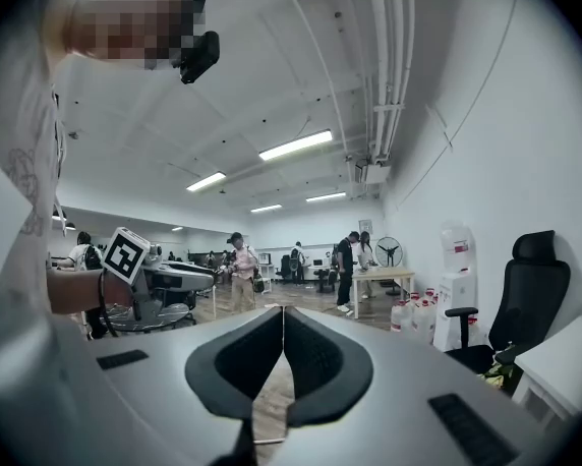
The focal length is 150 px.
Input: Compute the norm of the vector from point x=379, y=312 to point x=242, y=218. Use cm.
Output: Somewhere around 487.9 centimetres.
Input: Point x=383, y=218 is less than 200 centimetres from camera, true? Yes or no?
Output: no
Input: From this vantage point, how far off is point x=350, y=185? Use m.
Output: Around 3.783 metres.
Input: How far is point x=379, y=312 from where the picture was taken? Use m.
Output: Point x=379, y=312 sits about 2.273 metres away.
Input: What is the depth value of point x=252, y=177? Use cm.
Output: 376.4 centimetres or so.
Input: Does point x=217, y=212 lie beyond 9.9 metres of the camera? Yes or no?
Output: no
